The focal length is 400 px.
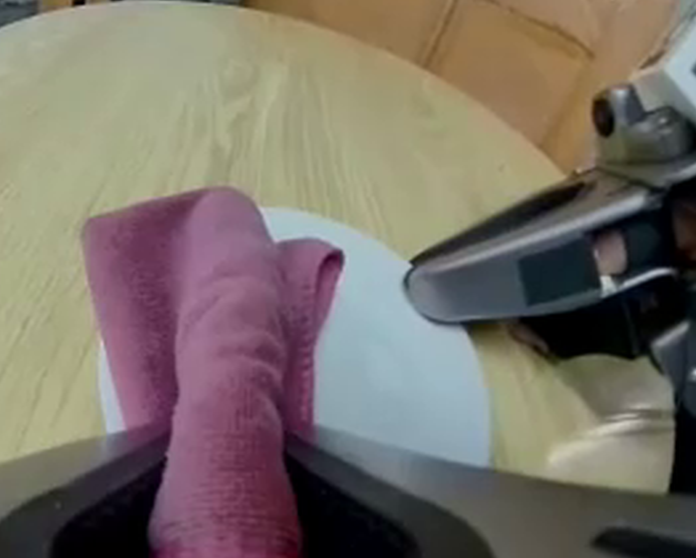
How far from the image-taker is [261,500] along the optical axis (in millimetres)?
74

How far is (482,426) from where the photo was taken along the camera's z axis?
17.6 cm

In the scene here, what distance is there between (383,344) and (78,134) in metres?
0.20

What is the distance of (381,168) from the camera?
284 millimetres

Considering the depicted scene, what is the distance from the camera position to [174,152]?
20.8 centimetres

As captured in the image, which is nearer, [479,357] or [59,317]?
[59,317]

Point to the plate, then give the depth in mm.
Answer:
[442, 368], 184 mm

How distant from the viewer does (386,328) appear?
0.18 m

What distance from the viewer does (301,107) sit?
29.9 cm

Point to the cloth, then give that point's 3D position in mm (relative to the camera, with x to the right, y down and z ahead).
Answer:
[221,333], at (-34, 16, 106)

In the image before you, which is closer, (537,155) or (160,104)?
(160,104)

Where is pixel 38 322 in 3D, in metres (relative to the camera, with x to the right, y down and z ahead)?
(-0.112, 0.021, 0.120)

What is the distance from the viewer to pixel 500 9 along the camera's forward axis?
75.0 centimetres

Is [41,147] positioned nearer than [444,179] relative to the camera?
Yes

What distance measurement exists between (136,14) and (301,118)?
0.23 m

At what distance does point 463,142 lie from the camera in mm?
381

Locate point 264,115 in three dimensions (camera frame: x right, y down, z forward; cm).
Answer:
(-5.7, -11.9, 27.1)

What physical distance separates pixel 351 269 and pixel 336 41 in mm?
385
